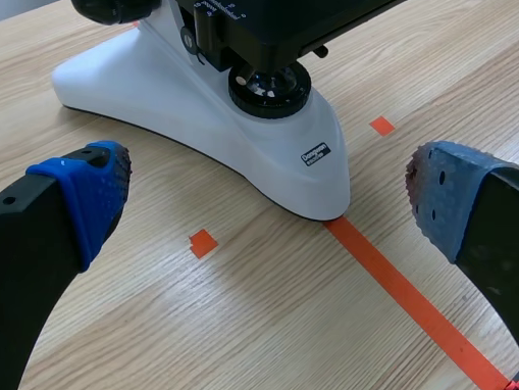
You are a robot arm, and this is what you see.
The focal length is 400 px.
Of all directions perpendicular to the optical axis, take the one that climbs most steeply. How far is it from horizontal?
Roughly 32°.
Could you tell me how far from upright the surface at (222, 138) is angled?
Roughly 9°.
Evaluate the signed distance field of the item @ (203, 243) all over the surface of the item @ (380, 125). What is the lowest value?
Roughly 20 centimetres.
